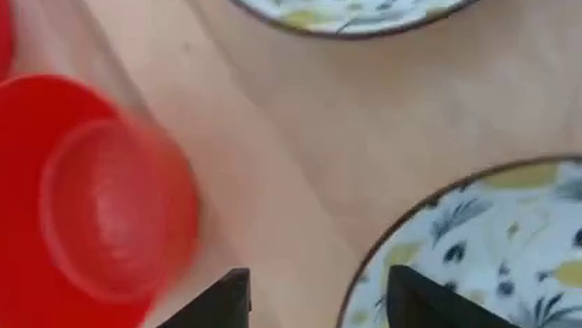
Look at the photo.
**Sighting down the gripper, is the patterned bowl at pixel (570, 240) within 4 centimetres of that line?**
nope

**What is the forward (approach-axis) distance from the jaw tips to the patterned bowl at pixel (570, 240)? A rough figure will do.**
0.05 metres

